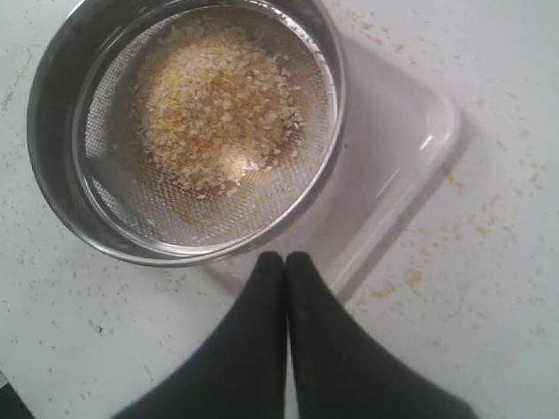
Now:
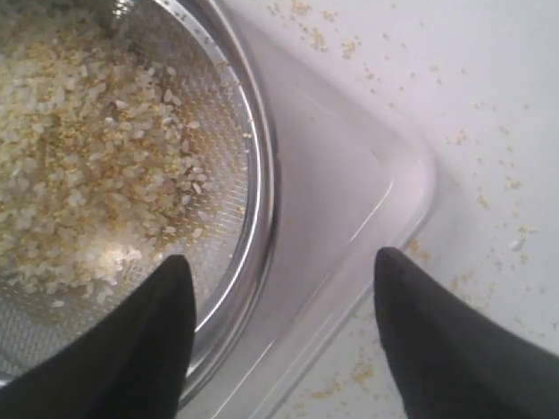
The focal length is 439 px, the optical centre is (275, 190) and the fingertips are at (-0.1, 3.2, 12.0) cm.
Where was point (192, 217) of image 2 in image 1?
[292, 144]
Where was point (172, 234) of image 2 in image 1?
[278, 154]
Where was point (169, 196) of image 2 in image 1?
[278, 129]
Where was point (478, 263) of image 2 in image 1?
[502, 191]
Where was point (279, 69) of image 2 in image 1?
[353, 58]
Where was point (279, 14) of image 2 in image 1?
[353, 29]
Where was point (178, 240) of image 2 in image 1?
[281, 159]
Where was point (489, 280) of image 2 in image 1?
[512, 204]
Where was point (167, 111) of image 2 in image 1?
[282, 79]
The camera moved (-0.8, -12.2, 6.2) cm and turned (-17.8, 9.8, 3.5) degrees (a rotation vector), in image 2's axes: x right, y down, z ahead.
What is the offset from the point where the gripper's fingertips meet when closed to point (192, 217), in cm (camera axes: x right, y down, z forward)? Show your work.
Match in image 1: (292, 144)
Lens distortion: small
With the camera's turn undone = (292, 144) rotated by (17.8, -9.8, -3.5) degrees = (207, -3)
Disparity in y = -3 - 217 = -220 px
Pixels from centre = -3 - 190 = -193 px
Depth = (focal length * move down - pixels from centre * move ahead) / disparity = (439 * (-12.2) - (-193) * 6.2) / (-220) = (-5355.8 - (-1196.6)) / (-220) = -4159.2 / (-220) = 18.9 cm
Right of the camera = (x - centre x) * depth / focal length = (192 - 275) * 18.9 / 439 = -3.6 cm
Down from the camera = (y - centre y) * depth / focal length = (217 - 190) * 18.9 / 439 = 1.2 cm
From the fingertips = (right, down, depth) - fingertips = (-3.6, 1.2, 18.9) - (-0.1, 3.2, 12.0) = (-3.5, -2.0, 6.9) cm
Between the fingers? no
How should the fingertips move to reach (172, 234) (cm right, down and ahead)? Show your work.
Match in image 1: (278, 154)
Lens distortion: small
With the camera's turn undone = (278, 154) rotated by (17.8, -9.8, -3.5) degrees = (192, 9)
Disparity in y = 9 - 234 = -225 px
Pixels from centre = 9 - 190 = -181 px
Depth = (focal length * move down - pixels from centre * move ahead) / disparity = (439 * (-12.2) - (-181) * 6.2) / (-225) = (-5355.8 - (-1122.2)) / (-225) = -4233.6 / (-225) = 18.8 cm
Right of the camera = (x - centre x) * depth / focal length = (172 - 275) * 18.8 / 439 = -4.4 cm
Down from the camera = (y - centre y) * depth / focal length = (234 - 190) * 18.8 / 439 = 1.9 cm
From the fingertips = (right, down, depth) - fingertips = (-4.4, 1.9, 18.8) - (-0.1, 3.2, 12.0) = (-4.3, -1.3, 6.8) cm
Between the fingers? no
